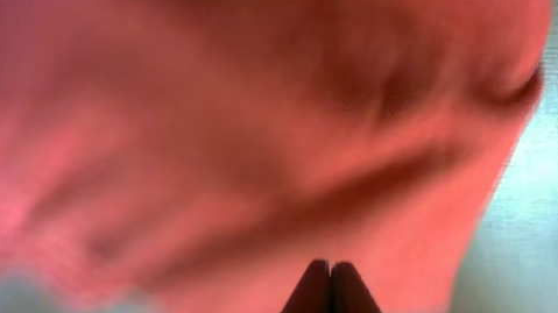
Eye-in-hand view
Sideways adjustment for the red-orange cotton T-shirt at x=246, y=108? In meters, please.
0.031 m to the left or so.
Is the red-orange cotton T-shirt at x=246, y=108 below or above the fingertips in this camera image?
In the camera image, the red-orange cotton T-shirt at x=246, y=108 is above the fingertips.
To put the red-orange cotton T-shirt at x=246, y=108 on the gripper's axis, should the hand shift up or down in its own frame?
It's up in the gripper's frame.
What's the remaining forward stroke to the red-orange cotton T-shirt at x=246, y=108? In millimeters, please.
Around 60 mm to go.
